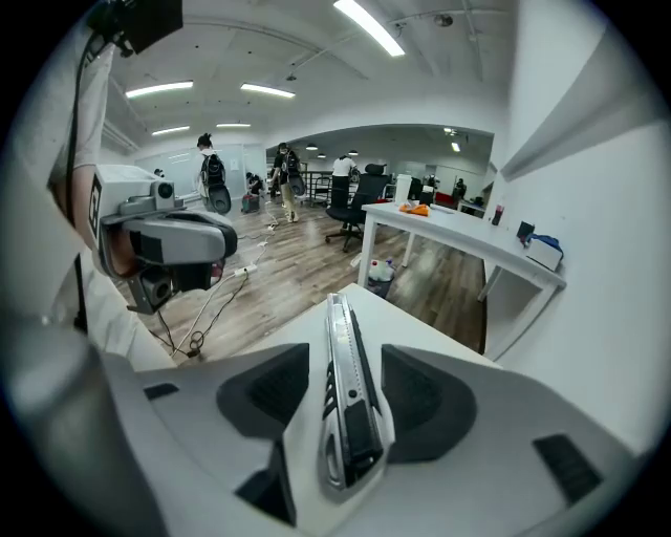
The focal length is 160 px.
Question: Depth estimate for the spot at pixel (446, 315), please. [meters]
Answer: Looks like 1.114 meters.

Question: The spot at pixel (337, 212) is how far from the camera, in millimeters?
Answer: About 1901 millimeters.

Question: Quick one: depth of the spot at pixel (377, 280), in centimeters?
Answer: I'd estimate 107.8 centimeters.

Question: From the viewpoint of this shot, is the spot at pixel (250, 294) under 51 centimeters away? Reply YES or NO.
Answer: NO

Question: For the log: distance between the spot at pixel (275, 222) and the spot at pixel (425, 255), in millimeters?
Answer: It comes to 2664 millimeters.

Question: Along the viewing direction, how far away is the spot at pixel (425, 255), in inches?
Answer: It's roughly 79.0 inches from the lens.

